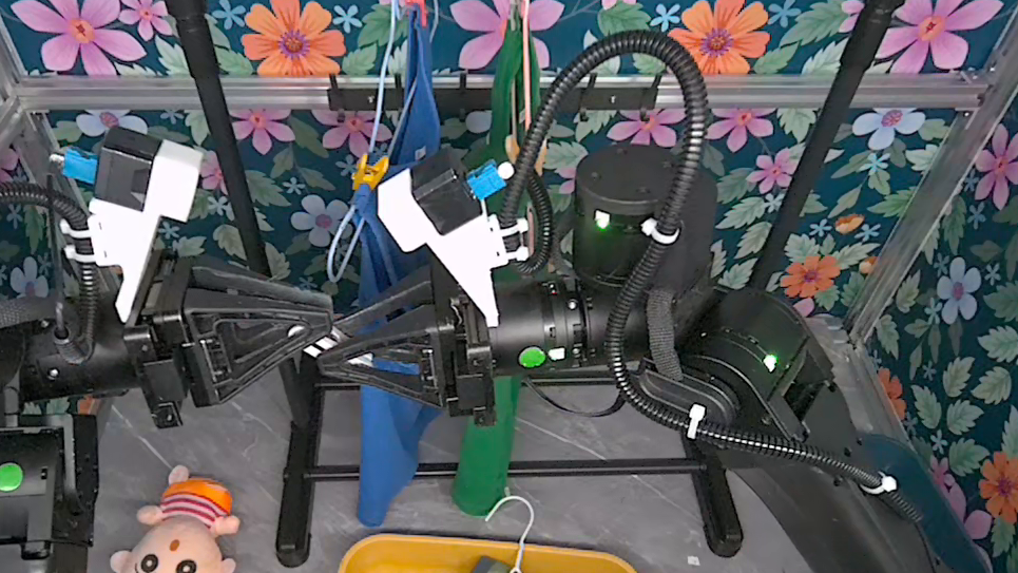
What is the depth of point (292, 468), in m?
1.036
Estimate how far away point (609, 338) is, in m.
0.420
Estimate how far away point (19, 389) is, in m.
0.394
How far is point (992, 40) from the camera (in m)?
0.920
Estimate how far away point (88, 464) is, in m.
0.445
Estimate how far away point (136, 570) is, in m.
0.878
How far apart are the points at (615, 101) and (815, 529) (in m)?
0.656
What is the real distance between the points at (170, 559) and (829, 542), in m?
0.705
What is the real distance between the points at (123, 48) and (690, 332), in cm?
81.6
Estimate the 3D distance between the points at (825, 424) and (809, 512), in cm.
4.9
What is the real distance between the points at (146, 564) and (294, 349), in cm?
55.3
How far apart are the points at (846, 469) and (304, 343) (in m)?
0.309
